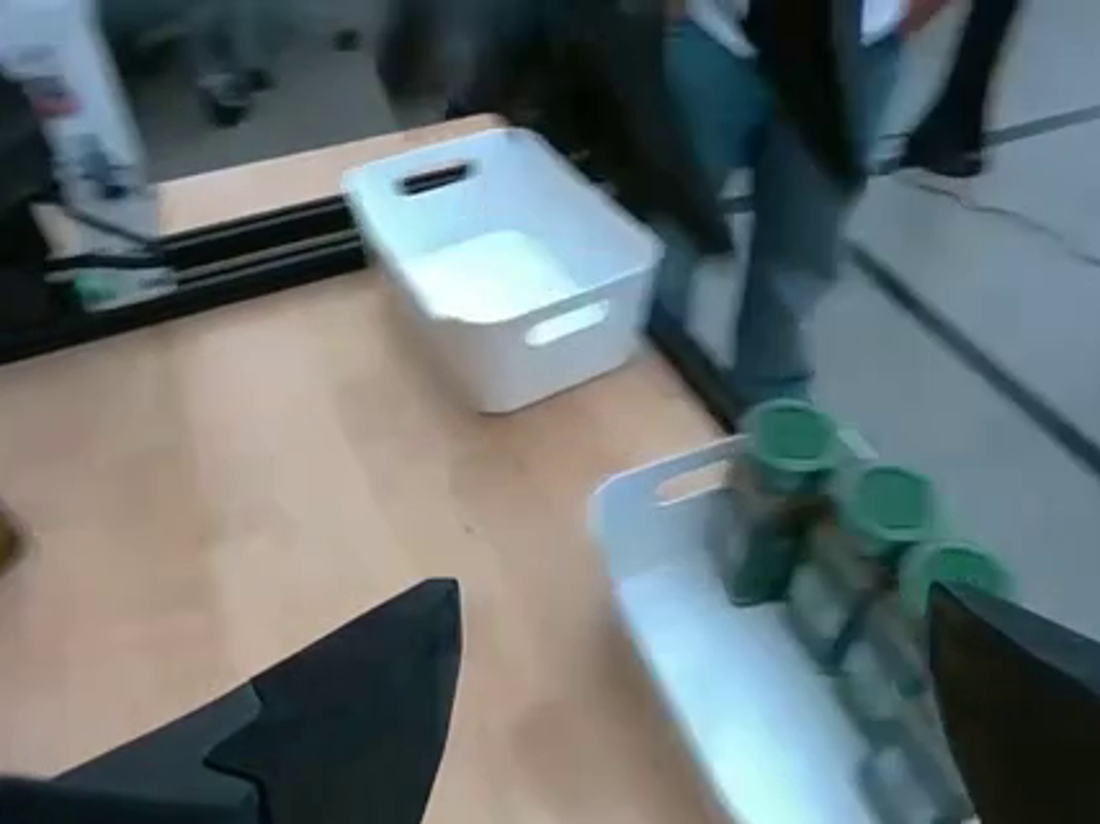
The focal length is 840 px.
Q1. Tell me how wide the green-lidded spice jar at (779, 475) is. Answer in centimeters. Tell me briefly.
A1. About 4.3 cm.

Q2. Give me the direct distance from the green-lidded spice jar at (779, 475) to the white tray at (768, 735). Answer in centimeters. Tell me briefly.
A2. Roughly 12.6 cm in a straight line.

